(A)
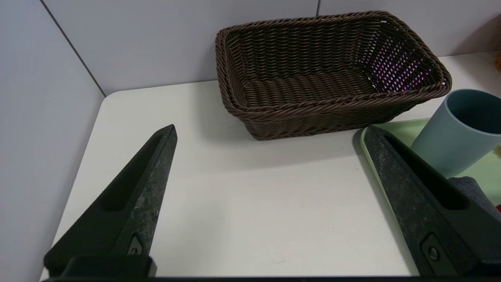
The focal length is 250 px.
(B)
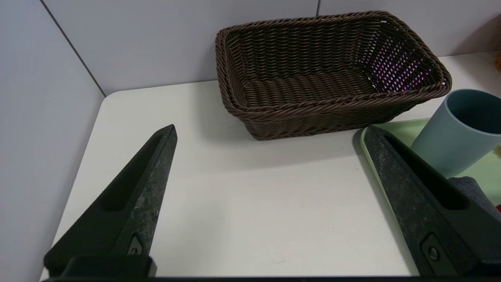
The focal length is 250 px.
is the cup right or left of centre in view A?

Right

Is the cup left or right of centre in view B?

Right

